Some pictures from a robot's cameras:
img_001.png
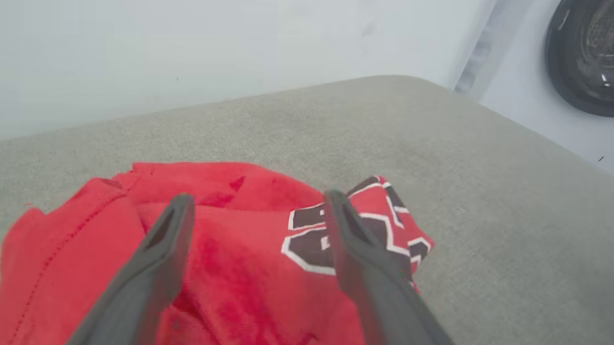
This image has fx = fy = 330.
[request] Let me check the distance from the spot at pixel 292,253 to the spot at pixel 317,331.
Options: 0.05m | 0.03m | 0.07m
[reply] 0.03m
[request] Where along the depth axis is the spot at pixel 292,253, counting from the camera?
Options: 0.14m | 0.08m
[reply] 0.14m
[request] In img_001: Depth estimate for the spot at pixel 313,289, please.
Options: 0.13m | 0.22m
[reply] 0.13m
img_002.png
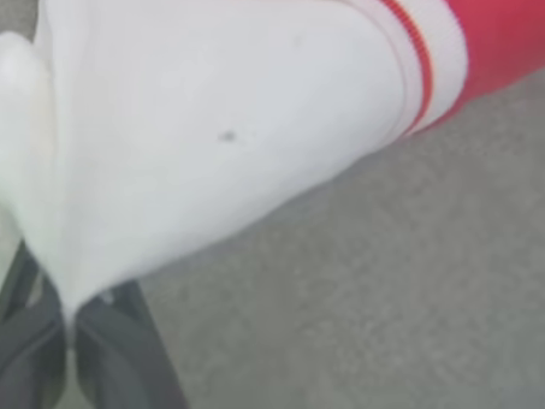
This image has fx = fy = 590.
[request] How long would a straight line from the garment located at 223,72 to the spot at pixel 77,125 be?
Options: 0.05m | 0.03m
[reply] 0.03m
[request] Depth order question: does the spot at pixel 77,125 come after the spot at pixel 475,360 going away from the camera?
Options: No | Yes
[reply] No
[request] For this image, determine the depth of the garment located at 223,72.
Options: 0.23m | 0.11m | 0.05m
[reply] 0.11m
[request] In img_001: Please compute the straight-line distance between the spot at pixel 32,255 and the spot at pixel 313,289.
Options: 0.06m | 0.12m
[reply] 0.12m
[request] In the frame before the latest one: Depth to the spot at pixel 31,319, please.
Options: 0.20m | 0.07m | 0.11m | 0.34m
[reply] 0.11m
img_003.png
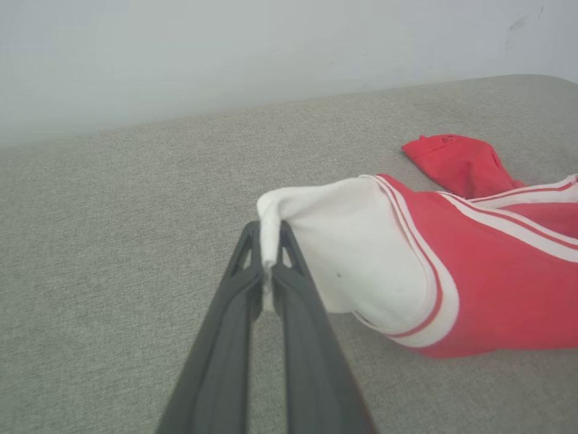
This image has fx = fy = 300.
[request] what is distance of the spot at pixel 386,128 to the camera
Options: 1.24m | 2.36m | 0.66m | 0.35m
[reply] 0.35m
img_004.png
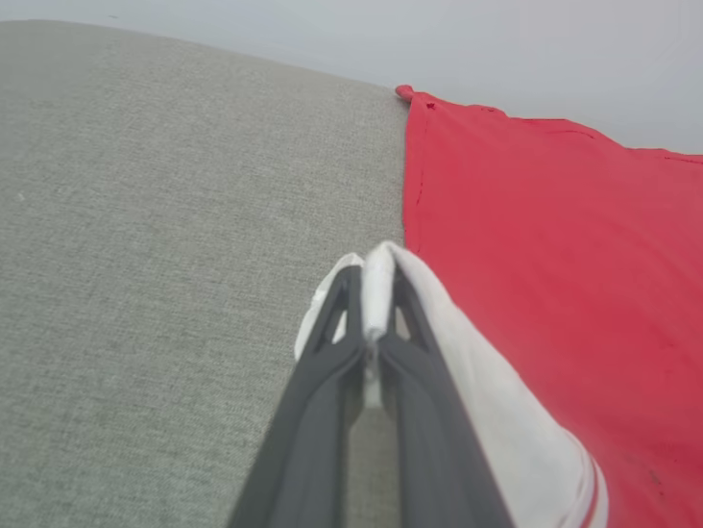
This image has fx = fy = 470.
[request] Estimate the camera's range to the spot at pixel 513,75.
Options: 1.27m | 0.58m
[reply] 0.58m
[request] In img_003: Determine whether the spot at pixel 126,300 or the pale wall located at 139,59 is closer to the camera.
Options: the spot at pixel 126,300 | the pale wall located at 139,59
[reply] the spot at pixel 126,300
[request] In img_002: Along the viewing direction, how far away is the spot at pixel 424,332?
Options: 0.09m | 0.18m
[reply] 0.18m
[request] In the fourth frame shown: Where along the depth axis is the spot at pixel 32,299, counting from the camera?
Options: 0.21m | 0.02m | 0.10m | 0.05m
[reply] 0.21m
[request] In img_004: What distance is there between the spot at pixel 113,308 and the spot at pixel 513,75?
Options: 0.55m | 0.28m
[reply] 0.55m
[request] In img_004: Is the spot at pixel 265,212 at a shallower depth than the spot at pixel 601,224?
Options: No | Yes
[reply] Yes
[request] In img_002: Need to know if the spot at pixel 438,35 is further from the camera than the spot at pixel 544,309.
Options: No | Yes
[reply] No
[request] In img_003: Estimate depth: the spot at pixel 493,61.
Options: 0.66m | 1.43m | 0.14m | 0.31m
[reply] 0.66m
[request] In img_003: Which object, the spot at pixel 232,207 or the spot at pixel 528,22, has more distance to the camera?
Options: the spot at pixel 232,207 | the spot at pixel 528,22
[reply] the spot at pixel 528,22
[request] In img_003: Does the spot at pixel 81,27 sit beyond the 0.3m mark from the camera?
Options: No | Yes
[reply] Yes
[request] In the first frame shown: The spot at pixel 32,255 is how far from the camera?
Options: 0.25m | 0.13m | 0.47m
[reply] 0.13m
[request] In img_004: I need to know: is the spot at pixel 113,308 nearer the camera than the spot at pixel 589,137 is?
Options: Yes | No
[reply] Yes
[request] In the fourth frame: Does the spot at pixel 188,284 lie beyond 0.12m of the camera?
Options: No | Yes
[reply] Yes
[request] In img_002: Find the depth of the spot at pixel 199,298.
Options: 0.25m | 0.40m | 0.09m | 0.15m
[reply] 0.15m
